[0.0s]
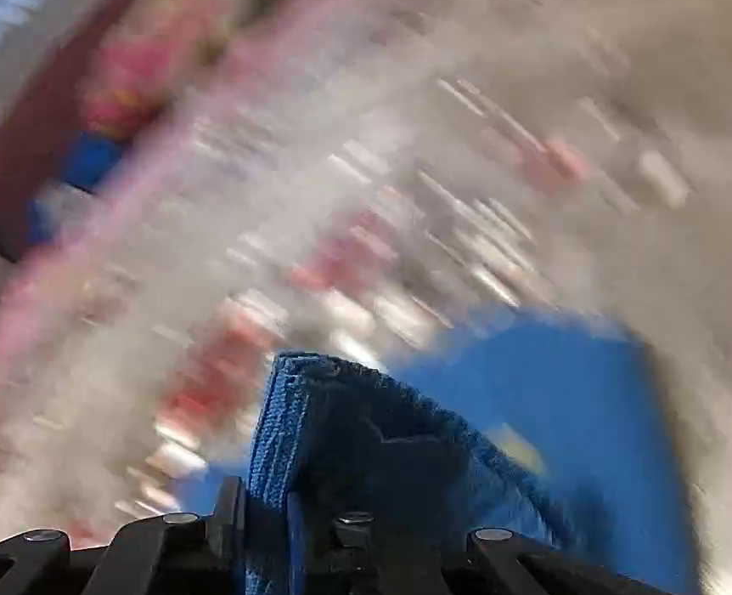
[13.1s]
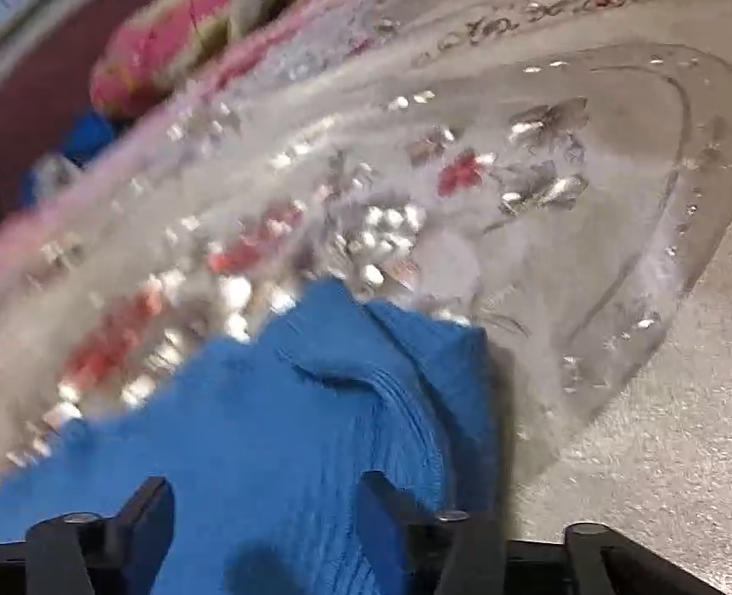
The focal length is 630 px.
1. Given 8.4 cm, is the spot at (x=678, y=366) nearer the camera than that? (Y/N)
N
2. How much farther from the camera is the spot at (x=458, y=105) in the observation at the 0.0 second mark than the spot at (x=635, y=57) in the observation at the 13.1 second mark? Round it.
12 cm
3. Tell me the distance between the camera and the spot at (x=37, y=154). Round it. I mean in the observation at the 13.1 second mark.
198 cm
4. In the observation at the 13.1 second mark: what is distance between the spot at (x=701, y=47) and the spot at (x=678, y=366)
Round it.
22 cm
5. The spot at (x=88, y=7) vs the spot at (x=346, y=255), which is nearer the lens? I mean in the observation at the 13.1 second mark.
The spot at (x=346, y=255)
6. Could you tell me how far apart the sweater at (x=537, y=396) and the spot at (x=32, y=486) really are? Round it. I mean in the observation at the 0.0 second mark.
48 cm
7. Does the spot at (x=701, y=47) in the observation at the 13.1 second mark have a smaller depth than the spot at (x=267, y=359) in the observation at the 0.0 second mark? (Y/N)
Y
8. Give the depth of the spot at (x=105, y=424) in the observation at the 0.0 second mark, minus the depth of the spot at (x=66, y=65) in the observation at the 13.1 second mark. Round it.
-135 cm
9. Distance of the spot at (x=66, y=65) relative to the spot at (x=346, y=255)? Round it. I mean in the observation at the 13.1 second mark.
195 cm
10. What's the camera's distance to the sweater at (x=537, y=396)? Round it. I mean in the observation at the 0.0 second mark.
23 cm
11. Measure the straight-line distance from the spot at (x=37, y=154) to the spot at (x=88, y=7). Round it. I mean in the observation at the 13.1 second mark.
55 cm
